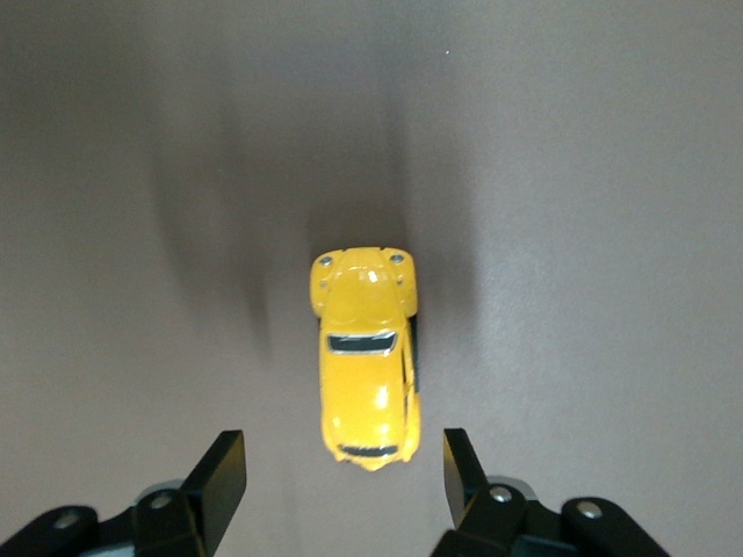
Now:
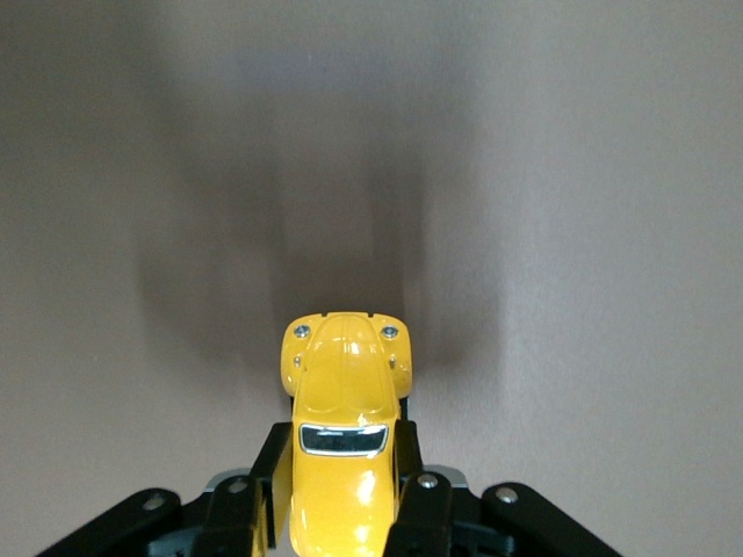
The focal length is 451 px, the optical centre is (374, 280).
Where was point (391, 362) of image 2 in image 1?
moved
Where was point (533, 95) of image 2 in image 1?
[542, 346]
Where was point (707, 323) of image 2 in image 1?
[697, 508]
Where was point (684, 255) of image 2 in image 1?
[672, 458]
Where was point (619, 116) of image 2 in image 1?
[612, 358]
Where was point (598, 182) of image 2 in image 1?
[598, 406]
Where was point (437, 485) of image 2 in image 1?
on the gripper
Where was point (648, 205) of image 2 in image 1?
[640, 422]
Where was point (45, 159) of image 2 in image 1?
[166, 402]
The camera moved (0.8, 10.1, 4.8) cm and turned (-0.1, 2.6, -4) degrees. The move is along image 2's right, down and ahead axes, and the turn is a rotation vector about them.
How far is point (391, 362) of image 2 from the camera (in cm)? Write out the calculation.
In image 1: it moved, so can't triangulate
Depth by eye ≈ 15.0 cm
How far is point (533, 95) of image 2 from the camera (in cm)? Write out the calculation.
In image 1: (542, 346)
Lens distortion: small
Corrected for the turn = (542, 346) rotated by (0.1, -2.6, 4) degrees = (514, 355)
Parallax in y = 355 − 95 = 260 px
Pixels from centre = 355 − 280 = 75 px
Depth = (focal length × move down − pixels from centre × move ahead) / parallax = (451 × 10.1 − 75 × 4.8) / 260 = (4555.1 − 360) / 260 = 4195.1 / 260 = 16.1 cm
